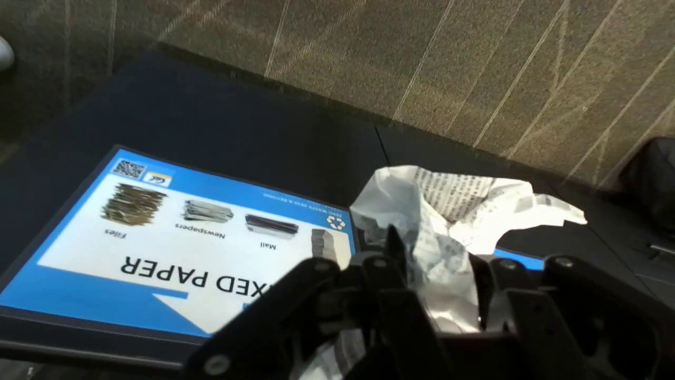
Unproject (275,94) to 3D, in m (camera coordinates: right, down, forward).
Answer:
(-0.128, -0.196, 0.772)

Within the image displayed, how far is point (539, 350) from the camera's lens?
79mm

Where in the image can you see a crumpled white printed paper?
(435, 243)

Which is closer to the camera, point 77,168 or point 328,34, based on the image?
point 77,168

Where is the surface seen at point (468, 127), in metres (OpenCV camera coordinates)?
(0.314, -0.157, 0.942)

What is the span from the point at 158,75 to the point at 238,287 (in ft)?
1.51

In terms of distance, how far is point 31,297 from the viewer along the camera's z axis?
27.1cm

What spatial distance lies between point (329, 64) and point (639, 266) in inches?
28.64

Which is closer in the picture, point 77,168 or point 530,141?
point 77,168

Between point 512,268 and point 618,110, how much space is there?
105.9 cm

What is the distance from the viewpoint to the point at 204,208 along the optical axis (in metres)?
0.41

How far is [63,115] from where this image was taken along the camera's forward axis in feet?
1.49

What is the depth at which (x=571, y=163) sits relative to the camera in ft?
3.34

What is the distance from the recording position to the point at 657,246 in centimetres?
83.9

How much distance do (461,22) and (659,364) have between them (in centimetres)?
84.2

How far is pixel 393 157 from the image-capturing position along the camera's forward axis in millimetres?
719

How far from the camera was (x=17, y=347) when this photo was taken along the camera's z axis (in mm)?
247

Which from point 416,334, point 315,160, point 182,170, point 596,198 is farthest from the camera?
point 596,198
